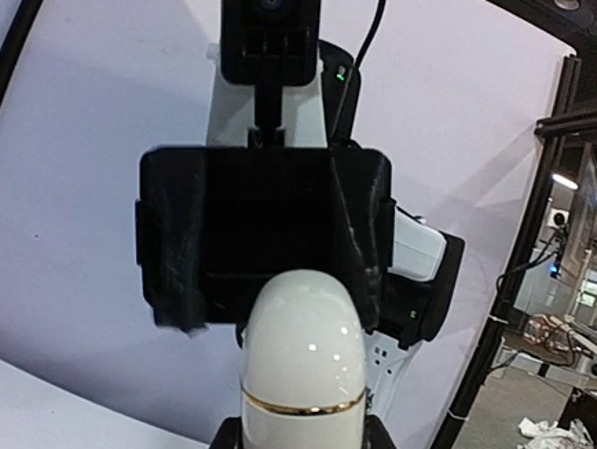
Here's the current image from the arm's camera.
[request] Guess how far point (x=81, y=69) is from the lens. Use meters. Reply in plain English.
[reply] It's roughly 0.736 metres from the lens.
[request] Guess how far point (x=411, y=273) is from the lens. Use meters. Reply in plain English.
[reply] It's roughly 0.454 metres from the lens.
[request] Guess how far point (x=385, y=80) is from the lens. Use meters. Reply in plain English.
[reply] It's roughly 0.798 metres from the lens.
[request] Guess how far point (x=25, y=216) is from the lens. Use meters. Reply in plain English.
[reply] It's roughly 0.752 metres from the lens.
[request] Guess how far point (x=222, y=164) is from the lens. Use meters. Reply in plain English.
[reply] It's roughly 0.166 metres from the lens.
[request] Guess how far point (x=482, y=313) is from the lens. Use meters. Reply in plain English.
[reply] It's roughly 0.859 metres from the lens.
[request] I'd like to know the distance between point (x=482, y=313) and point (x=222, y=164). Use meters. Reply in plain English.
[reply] ~0.814 metres
